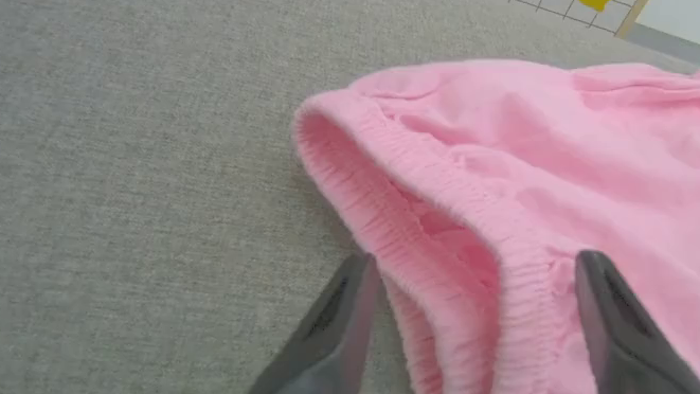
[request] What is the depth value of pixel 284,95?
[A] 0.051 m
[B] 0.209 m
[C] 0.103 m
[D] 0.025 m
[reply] B
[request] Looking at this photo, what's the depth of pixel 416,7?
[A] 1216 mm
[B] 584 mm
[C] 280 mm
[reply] C
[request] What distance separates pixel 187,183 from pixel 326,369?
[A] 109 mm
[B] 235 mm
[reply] A
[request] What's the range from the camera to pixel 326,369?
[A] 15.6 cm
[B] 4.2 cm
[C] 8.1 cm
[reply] C
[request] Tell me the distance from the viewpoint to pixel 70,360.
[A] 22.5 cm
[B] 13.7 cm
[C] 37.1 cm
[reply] B
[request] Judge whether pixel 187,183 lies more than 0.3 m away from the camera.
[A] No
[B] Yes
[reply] A
